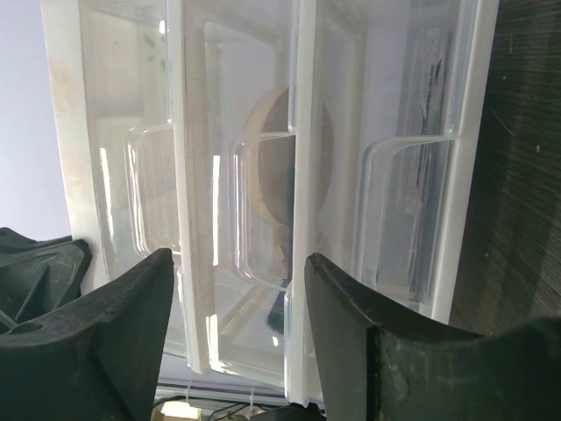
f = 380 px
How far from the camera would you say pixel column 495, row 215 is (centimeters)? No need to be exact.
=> It's about 23 centimeters away.
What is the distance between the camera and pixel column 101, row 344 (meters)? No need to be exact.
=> I'd estimate 0.07 meters.
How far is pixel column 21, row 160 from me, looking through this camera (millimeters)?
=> I'd say 613 millimeters.
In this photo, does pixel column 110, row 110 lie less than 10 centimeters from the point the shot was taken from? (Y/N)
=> N
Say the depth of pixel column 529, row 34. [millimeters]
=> Roughly 204 millimeters.
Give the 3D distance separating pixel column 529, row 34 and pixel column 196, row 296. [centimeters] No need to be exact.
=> Estimated: 22 centimeters.
